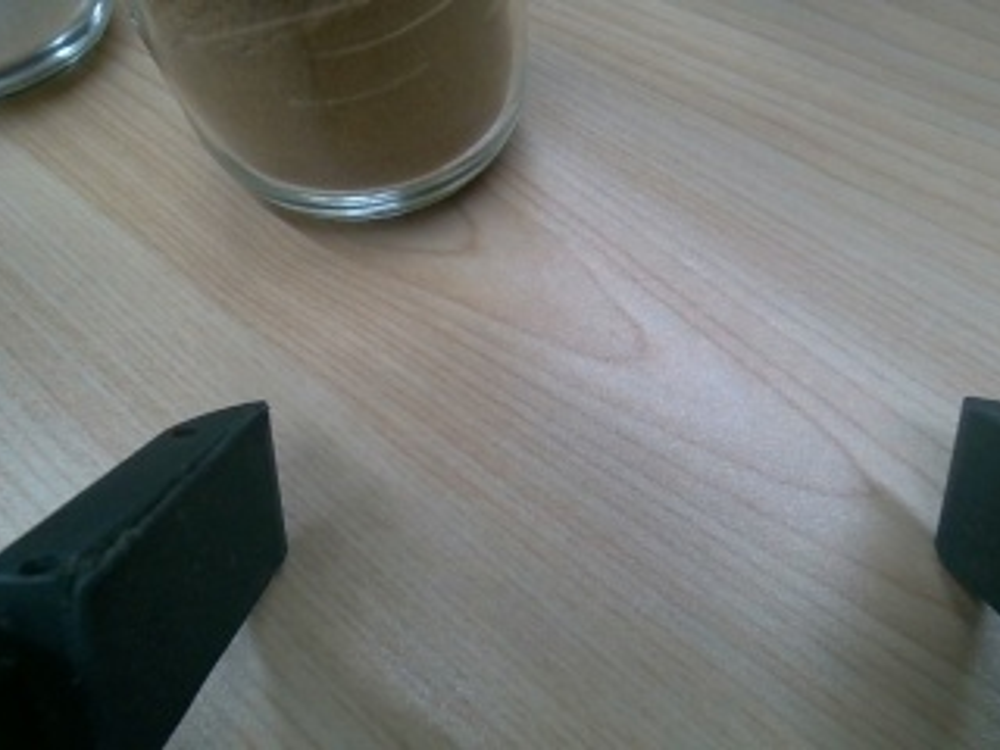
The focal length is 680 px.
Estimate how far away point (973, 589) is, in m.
0.077
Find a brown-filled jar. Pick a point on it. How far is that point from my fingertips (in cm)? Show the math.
Where the fingertips would meet: pixel (596, 414), depth ≈ 11.2 cm
Brown-filled jar: pixel (351, 95), depth ≈ 8.6 cm
Forward = object depth − fingertip depth = 8.6 − 11.2 = -2.6 cm
Right of the fingertips ≈ -3.3 cm
Down from the fingertips ≈ -4.2 cm
Distance = √(forward² + right² + down²) = √((-2.6)² + (-3.3)² + (-4.2)²) = 5.9 cm
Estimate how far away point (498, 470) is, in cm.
9.1
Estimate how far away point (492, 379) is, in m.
0.097
